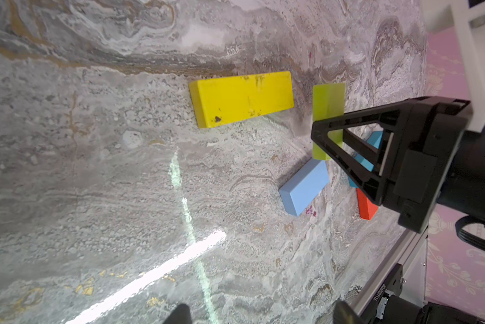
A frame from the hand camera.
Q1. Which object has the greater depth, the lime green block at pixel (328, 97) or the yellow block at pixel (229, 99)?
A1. The lime green block.

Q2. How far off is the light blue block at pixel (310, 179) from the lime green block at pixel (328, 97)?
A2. 7.7 centimeters.

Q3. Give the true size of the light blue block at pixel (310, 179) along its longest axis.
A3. 6.2 centimeters.

